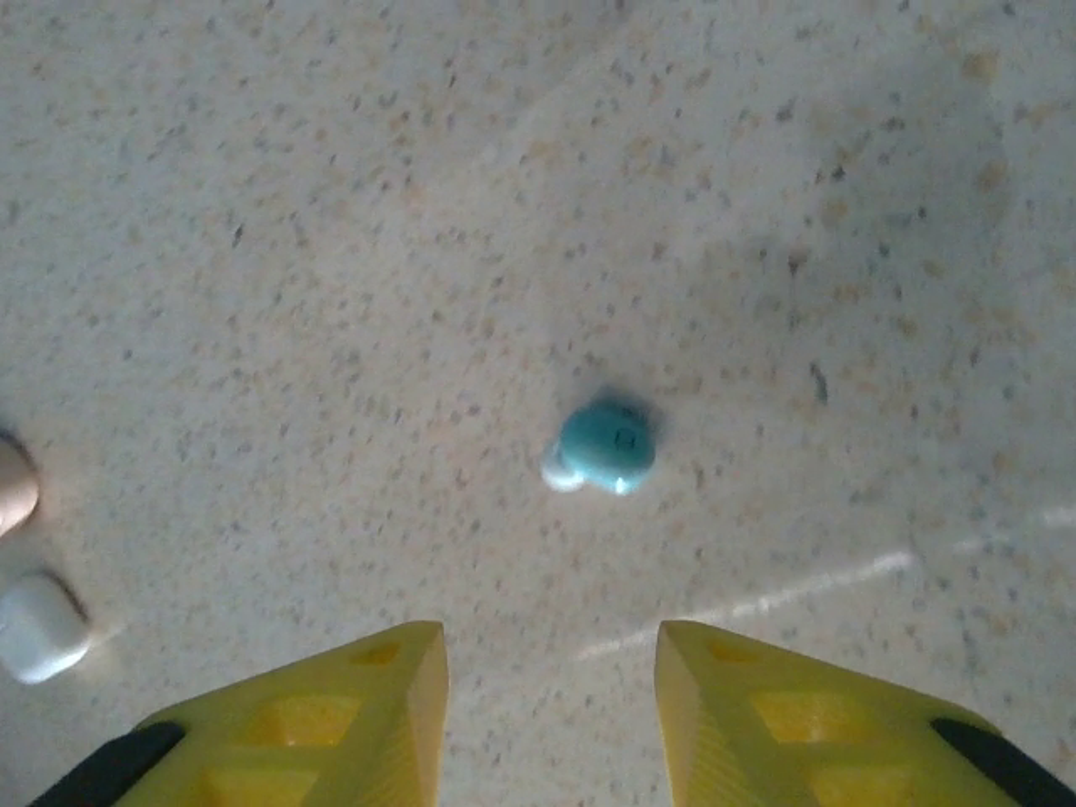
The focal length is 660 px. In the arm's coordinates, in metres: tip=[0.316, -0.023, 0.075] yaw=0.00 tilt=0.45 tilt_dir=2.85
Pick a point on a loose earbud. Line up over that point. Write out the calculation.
Loose earbud: pixel (602, 449)
Going straight down, the gripper lands at: (667, 478)
Error right in the image ≈ -0.011 m
Error up in the image ≈ 0.010 m
Image right, in the arm's axes = (cos(yaw), sin(yaw)) = (cos(0.00), sin(0.00)) = (1.000, 0.000)
Image up, in the arm's axes = (-sin(yaw), cos(yaw)) = (0.000, 1.000)
Move = error right × image right + error up × image up = -0.011 × (1.000, 0.000) + 0.010 × (0.000, 1.000) = (-0.011, 0.010) m
New position = tip + move = (0.316, -0.023) + (-0.011, 0.010) = (0.305, -0.013) m
Distance to move = √((-0.011)² + 0.010²) = 0.015 m
Lined up before moving (within 0.02 m)? 0.015 < 0.02, so yes
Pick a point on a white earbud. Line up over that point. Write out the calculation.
White earbud: pixel (37, 627)
Going straight down, the gripper lands at: (667, 478)
Error right in the image ≈ -0.268 m
Error up in the image ≈ -0.116 m
Image right, in the arm's axes = (cos(yaw), sin(yaw)) = (cos(0.00), sin(0.00)) = (1.000, 0.000)
Image up, in the arm's axes = (-sin(yaw), cos(yaw)) = (0.000, 1.000)
Move = error right × image right + error up × image up = -0.268 × (1.000, 0.000) + (-0.116) × (0.000, 1.000) = (-0.268, -0.116) m
New position = tip + move = (0.316, -0.023) + (-0.268, -0.116) = (0.048, -0.139) m
Distance to move = √((-0.268)² + (-0.116)²) = 0.292 m
Lined up before moving (within 0.02 m)? 0.292 ≥ 0.02, so no
